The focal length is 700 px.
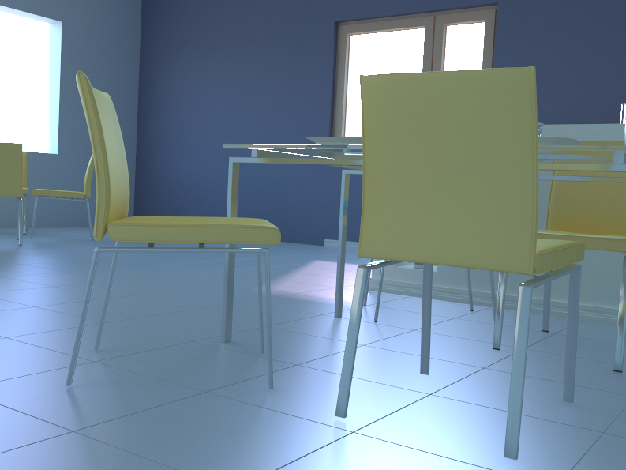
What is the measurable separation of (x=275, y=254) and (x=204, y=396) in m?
3.58

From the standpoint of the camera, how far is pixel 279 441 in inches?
51.0

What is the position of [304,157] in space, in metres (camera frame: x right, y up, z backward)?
(-0.03, 0.24, -2.21)

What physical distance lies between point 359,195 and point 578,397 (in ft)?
14.4

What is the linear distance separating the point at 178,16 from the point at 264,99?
4.81 ft

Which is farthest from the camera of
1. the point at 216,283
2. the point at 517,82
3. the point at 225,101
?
the point at 225,101

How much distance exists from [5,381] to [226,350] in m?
0.61

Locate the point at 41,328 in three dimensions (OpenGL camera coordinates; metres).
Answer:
(-0.84, -0.29, -2.17)

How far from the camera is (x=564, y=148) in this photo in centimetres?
149

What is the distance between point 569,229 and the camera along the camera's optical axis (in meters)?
2.43

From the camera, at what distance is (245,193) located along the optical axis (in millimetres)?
6727

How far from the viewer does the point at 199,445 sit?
1254mm

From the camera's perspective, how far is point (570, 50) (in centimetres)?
500

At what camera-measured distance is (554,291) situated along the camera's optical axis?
294 cm

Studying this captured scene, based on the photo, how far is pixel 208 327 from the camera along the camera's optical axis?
2.32 meters

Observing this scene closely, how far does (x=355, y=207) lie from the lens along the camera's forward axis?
19.8 feet

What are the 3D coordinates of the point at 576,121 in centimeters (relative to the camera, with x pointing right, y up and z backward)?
(188, 81, -499)

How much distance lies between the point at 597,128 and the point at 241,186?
4.34 meters

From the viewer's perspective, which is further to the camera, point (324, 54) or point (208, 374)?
point (324, 54)

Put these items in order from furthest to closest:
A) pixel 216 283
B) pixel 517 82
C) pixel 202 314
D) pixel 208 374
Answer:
pixel 216 283
pixel 202 314
pixel 208 374
pixel 517 82

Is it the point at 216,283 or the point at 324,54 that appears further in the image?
the point at 324,54

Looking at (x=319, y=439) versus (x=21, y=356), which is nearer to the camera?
(x=319, y=439)

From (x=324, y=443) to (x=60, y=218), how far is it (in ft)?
20.1
